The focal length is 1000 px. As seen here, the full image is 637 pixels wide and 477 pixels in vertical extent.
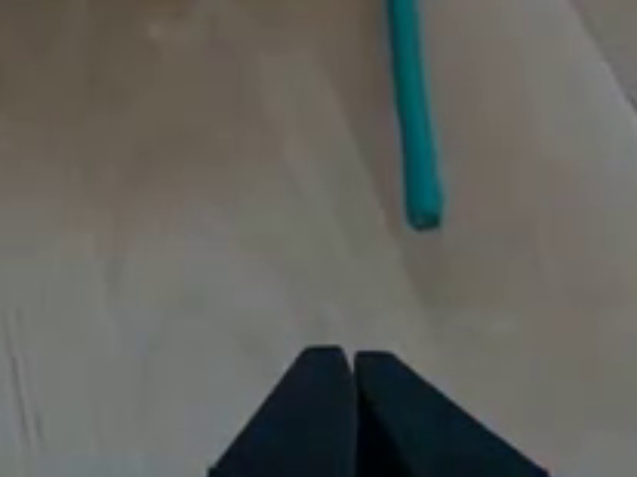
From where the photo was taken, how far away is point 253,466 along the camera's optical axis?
7.5 centimetres

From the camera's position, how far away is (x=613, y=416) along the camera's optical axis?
0.140 meters

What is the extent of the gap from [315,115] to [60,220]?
47 millimetres

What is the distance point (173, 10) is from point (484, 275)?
7.7 cm

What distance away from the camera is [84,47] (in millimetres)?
179

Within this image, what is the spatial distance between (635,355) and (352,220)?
4.6cm

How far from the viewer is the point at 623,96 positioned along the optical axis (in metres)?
0.167

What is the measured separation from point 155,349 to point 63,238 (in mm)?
26

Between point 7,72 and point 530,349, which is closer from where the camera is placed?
point 530,349

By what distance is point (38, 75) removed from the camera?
177mm

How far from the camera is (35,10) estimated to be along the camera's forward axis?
18.4 centimetres

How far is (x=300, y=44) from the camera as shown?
177mm

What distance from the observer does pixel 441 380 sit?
145 millimetres

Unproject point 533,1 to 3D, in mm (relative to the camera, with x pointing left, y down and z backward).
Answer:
(-38, -42, -179)

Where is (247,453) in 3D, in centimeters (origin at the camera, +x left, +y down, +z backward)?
(0.6, 1.7, -7.8)

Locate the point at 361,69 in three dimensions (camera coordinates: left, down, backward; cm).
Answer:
(-0.7, -2.9, -17.4)

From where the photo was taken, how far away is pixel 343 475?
0.076m

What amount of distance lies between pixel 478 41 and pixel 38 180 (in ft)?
0.262

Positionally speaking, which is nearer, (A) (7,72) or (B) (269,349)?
(B) (269,349)

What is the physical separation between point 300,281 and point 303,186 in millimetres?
17
